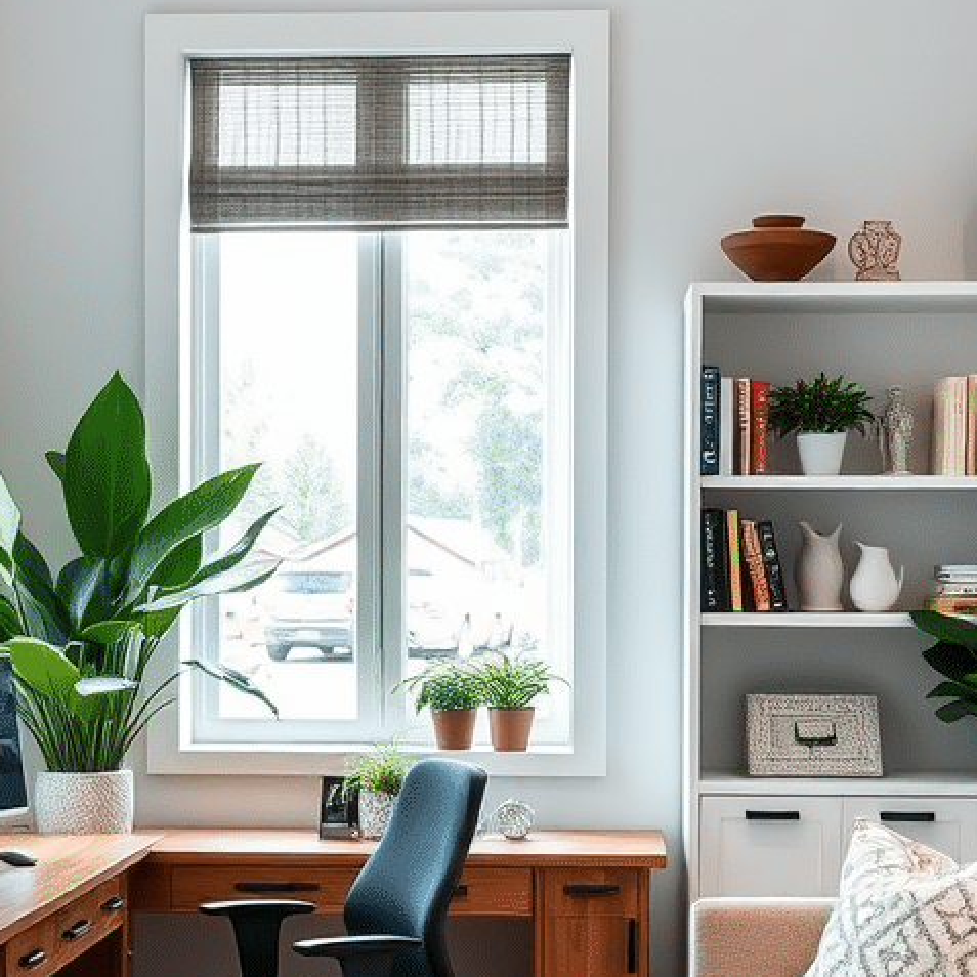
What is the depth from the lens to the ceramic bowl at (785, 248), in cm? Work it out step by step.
Edge pixels: (720, 244), (835, 244)
True size across the line of sight: about 25.9 cm
Size in pixels = 835 - 720 = 115 px
Focal length: about 2590 px
Depth = focal length * true size / size in pixels = 2590 * 25.9 / 115 = 583.3 cm
